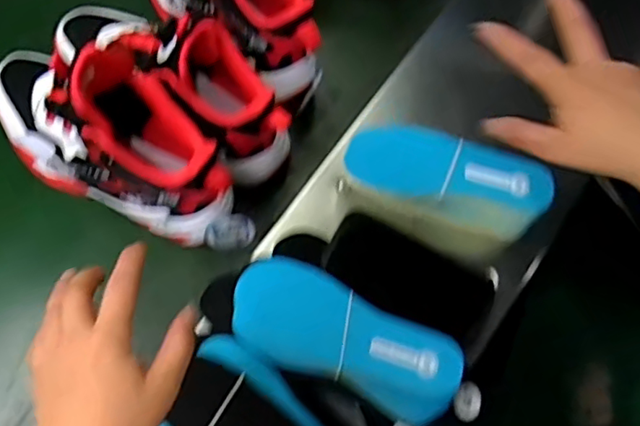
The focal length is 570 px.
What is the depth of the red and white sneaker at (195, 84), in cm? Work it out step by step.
Edges: (70, 10), (288, 159)
Physical span across the view ≈ 26.4 cm
Span in pixels = √((288 - 70)² + (159 - 10)²) = 264 px
Distance = focal length · physical span / span in pixels = 570 · 26.4 / 264 = 57.0 cm
